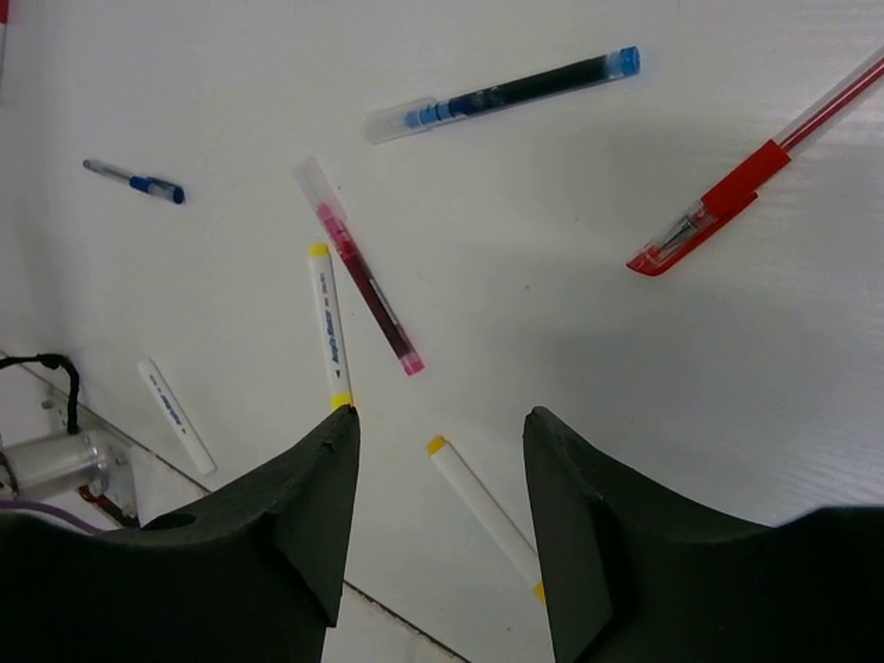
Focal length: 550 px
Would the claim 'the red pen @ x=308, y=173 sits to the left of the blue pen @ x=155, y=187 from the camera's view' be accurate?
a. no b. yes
a. no
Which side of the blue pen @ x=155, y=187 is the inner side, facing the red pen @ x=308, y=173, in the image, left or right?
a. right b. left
a. right
